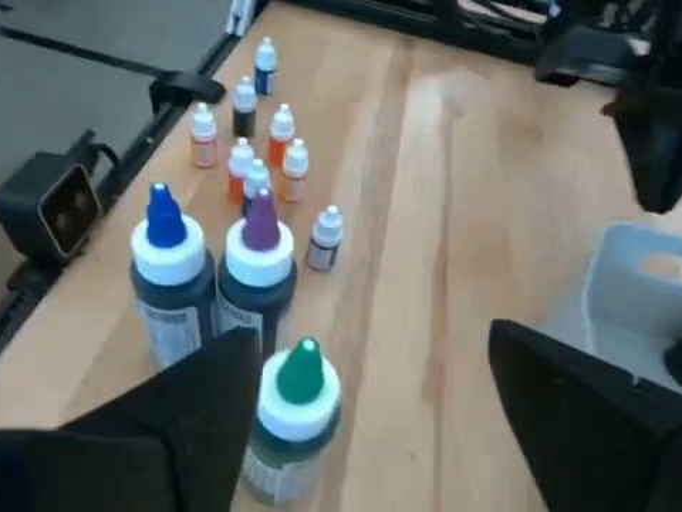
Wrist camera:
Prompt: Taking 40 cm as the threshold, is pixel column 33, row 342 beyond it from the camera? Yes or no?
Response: no

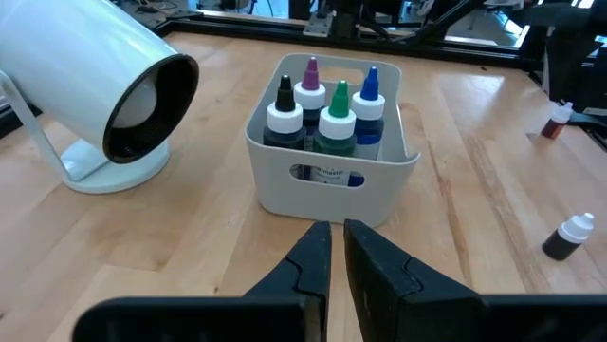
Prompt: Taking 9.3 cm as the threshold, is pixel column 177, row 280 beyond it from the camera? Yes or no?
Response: yes

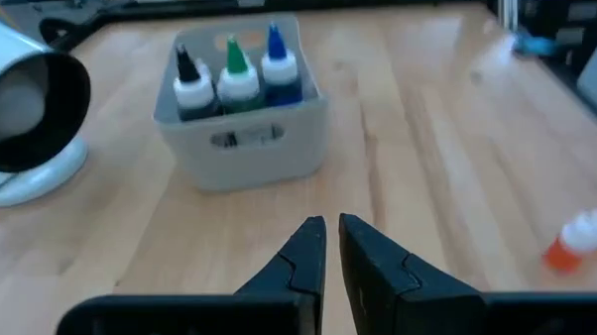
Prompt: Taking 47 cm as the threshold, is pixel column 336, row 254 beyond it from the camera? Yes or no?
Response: no

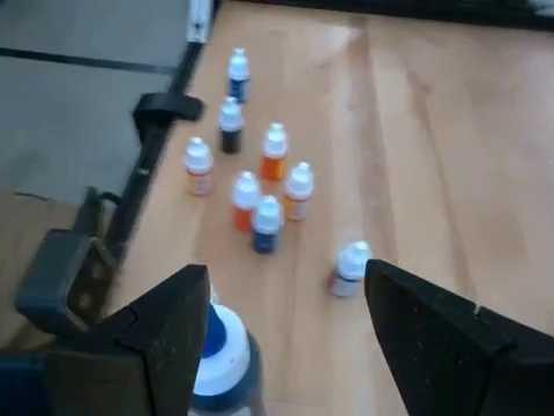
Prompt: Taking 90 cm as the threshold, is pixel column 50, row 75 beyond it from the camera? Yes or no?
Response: yes

